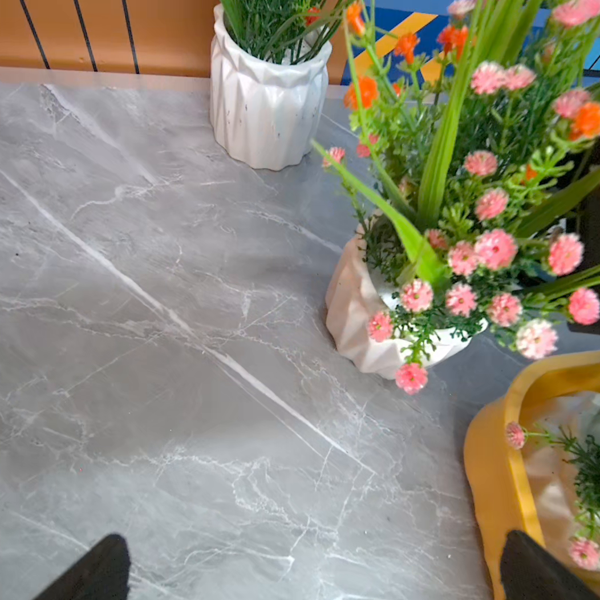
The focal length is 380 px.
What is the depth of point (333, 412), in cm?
25.8
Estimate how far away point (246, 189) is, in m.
0.311
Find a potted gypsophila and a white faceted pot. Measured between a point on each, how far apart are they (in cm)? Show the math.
Potted gypsophila: pixel (270, 44), depth ≈ 24.4 cm
White faceted pot: pixel (267, 98), depth ≈ 26.6 cm
Offset across the image ≈ 2.0 cm
Depth offset = 26.6 − 24.4 = 2.2 cm
Total distance = √(offset across the image² + depth offset²) = √(2.0² + 2.2²) = 3.0 cm
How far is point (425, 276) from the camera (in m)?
0.136
